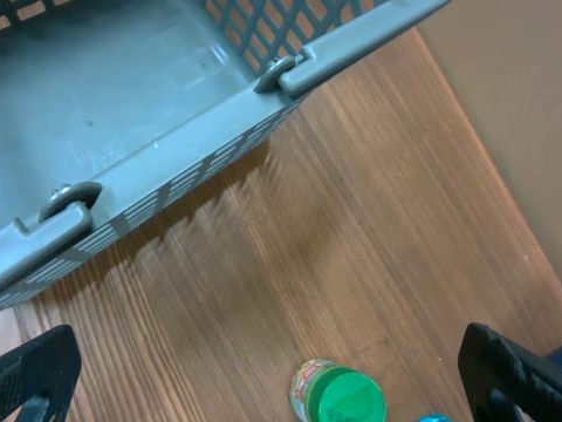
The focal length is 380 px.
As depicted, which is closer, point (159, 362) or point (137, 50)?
point (159, 362)

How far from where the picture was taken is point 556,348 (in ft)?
1.669

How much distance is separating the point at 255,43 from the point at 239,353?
12.86 inches

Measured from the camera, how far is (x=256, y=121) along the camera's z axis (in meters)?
0.160

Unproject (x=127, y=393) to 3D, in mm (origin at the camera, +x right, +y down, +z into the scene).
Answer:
(-149, 176, 360)

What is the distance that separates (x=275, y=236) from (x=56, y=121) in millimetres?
256

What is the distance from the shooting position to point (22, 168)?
0.351 m

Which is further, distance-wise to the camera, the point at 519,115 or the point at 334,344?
the point at 519,115

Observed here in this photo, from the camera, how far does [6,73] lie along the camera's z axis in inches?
14.23

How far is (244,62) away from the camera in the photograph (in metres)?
0.432

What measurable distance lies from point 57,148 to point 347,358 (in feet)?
1.236

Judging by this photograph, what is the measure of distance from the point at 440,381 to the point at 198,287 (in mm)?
311

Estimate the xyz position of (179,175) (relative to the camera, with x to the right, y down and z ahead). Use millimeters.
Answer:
(-40, -14, 149)

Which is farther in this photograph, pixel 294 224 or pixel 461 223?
pixel 461 223

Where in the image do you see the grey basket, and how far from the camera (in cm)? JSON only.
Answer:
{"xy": [130, 186], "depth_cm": 14.0}

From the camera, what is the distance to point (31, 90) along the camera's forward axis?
365 mm

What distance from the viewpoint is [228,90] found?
1.414ft

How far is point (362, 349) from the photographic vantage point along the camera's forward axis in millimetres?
438
